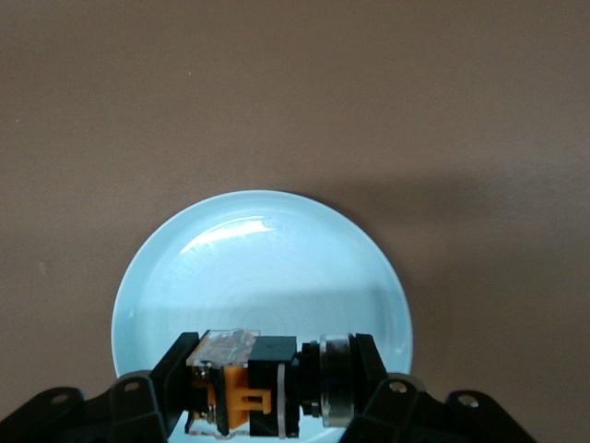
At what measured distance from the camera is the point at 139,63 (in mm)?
234

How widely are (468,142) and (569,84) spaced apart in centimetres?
7.1

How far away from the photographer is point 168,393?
121mm

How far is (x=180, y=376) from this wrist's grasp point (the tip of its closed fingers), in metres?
0.047

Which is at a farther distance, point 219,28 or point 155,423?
point 219,28

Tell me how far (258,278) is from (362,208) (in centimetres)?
8.0

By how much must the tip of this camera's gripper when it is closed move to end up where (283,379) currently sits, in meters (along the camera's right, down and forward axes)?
(0.005, -0.009, -0.041)

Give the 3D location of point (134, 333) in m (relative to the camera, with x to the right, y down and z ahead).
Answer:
(-0.105, 0.069, 0.228)

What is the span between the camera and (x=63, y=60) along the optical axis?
0.236 meters

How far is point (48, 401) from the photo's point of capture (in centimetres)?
10.1

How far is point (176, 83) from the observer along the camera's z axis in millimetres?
233

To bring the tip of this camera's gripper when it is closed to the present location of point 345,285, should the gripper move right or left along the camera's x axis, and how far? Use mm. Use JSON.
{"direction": "right", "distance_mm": 40}

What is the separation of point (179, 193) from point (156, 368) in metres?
0.134

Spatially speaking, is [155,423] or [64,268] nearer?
[155,423]

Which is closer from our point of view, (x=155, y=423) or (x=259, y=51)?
(x=155, y=423)

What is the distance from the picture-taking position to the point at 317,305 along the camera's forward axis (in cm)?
22.7

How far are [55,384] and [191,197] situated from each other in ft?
0.529

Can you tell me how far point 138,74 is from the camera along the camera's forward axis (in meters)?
0.234

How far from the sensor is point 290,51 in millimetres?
229

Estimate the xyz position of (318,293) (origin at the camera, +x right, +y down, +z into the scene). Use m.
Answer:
(0.013, 0.043, 0.227)

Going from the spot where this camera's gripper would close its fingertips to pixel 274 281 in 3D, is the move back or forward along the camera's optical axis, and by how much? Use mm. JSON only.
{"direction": "forward", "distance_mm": 64}

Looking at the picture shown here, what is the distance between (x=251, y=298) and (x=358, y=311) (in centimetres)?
6.9

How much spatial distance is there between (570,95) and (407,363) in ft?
0.638

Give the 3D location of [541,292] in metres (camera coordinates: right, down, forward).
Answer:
(0.156, 0.043, 0.227)

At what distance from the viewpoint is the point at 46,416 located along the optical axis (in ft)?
0.313
